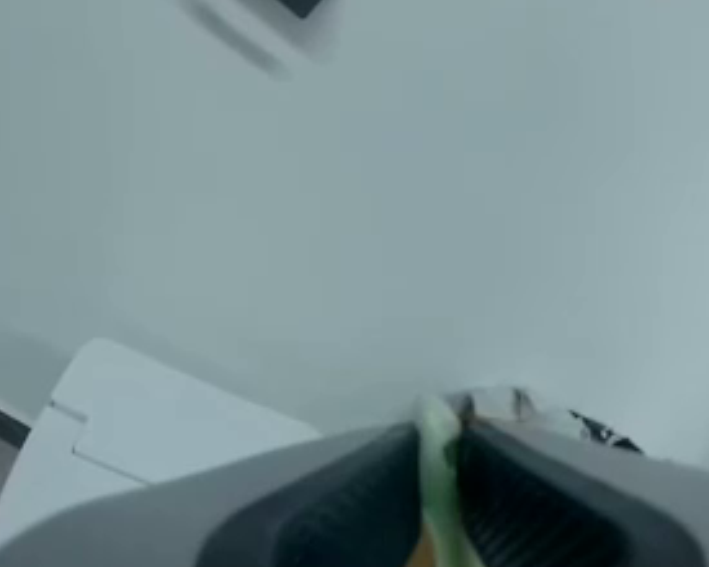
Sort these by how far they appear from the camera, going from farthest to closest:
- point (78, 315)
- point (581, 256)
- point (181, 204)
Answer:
point (581, 256)
point (78, 315)
point (181, 204)

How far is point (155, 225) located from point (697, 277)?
1.269 metres

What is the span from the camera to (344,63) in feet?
1.670

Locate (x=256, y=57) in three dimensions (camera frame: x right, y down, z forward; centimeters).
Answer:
(-14.8, -31.1, 49.3)

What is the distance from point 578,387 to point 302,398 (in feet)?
2.276

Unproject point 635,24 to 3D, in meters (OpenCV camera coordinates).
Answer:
(0.516, -0.485, 0.508)

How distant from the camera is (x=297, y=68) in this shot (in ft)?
1.660

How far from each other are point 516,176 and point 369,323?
0.375 metres

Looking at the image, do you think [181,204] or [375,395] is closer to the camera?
[181,204]

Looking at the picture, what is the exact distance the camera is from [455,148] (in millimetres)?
585

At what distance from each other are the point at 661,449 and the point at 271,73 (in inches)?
70.60

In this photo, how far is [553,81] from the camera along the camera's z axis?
54.9cm

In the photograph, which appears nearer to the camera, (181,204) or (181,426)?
(181,426)

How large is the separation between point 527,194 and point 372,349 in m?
0.409

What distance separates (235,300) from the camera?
0.653 m

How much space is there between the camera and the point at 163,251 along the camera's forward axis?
23.59 inches

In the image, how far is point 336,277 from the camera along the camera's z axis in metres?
0.660

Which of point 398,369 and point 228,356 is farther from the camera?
point 398,369

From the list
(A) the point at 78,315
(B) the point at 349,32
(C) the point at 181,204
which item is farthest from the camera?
(A) the point at 78,315

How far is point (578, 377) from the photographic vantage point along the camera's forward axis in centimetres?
88.4

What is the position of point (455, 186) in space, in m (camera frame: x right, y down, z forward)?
(0.165, -0.161, 0.615)

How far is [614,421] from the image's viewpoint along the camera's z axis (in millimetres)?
1019

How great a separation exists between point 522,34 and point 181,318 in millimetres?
738
